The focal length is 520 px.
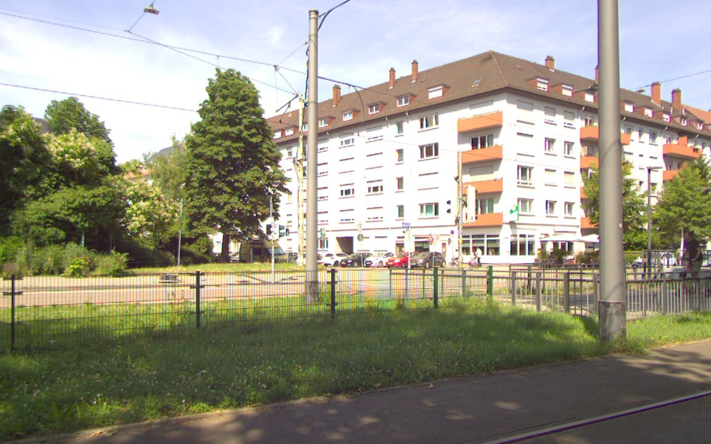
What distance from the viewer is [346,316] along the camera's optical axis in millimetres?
9773

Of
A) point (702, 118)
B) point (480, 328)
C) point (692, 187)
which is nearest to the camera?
point (480, 328)

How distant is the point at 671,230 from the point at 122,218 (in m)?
53.1

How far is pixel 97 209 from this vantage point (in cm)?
2929

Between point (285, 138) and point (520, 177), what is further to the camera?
point (285, 138)

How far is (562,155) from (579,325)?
47.6 meters

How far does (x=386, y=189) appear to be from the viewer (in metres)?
56.3

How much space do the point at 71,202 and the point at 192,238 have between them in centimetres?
1602

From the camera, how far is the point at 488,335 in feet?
27.3

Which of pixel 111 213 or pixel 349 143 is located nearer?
pixel 111 213

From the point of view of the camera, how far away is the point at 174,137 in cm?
5600

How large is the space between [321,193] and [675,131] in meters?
43.0

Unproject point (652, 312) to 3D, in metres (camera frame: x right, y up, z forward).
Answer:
(5.67, -1.69, 10.49)

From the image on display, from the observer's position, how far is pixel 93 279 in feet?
76.9

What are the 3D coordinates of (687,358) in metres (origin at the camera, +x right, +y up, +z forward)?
(4.36, -1.75, 7.25)

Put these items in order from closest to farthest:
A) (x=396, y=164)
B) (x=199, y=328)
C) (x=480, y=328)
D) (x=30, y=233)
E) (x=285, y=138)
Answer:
1. (x=199, y=328)
2. (x=480, y=328)
3. (x=30, y=233)
4. (x=396, y=164)
5. (x=285, y=138)

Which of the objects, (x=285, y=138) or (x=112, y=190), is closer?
(x=112, y=190)

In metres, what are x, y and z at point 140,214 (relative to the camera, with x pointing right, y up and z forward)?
(-13.26, 0.44, 30.76)

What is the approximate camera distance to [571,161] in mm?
53863

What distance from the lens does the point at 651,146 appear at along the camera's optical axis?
207 ft

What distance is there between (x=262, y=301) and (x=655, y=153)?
207ft

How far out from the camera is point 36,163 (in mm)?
29805

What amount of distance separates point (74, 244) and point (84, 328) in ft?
83.3
